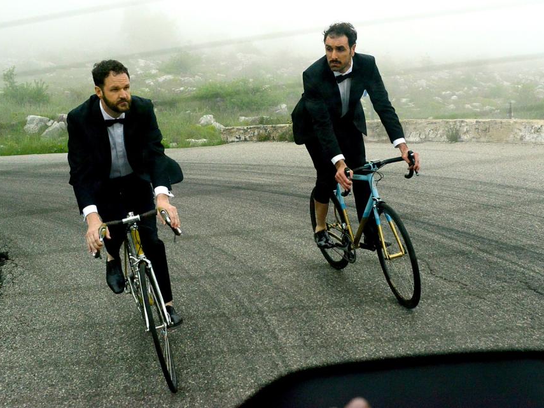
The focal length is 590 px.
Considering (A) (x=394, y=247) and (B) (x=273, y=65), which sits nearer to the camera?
(A) (x=394, y=247)

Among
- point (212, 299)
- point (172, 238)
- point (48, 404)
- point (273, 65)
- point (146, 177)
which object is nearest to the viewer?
point (48, 404)

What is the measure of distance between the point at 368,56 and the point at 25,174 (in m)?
10.1

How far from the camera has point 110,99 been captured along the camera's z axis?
3443 millimetres

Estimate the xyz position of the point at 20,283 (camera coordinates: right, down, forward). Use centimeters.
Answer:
(-233, 74, 548)

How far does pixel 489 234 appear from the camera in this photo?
224 inches

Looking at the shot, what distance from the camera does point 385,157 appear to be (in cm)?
1132

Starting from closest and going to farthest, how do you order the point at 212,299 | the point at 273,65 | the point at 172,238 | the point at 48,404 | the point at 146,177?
1. the point at 48,404
2. the point at 146,177
3. the point at 212,299
4. the point at 172,238
5. the point at 273,65

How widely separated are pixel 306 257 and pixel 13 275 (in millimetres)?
2862

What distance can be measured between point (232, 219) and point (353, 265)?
8.11 ft

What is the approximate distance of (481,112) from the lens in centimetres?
2882

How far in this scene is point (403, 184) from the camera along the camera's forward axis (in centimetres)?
851

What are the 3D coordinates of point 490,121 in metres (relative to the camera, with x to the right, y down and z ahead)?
(4.61, -1.74, 12.29)

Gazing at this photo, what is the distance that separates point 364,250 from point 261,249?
1.04 m

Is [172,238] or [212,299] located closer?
[212,299]

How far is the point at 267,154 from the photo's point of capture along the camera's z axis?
13.1 meters

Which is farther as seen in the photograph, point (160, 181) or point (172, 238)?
point (172, 238)

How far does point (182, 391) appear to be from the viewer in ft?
10.7

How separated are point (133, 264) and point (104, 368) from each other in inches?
26.2

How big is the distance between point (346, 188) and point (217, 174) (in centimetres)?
727

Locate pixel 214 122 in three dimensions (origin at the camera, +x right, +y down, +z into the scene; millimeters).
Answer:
(-2457, -3459, 24970)

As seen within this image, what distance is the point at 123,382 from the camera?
3.42 m

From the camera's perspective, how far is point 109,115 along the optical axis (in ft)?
11.9
